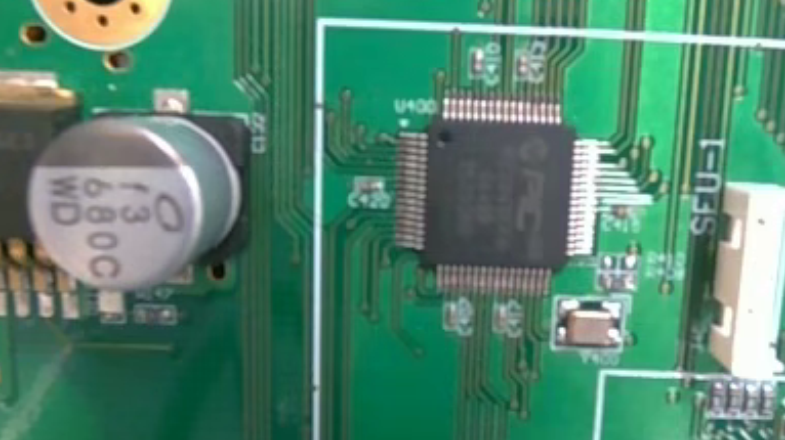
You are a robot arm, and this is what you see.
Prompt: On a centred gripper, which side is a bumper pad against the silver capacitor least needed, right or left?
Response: right

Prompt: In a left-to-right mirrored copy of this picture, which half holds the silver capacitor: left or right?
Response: right

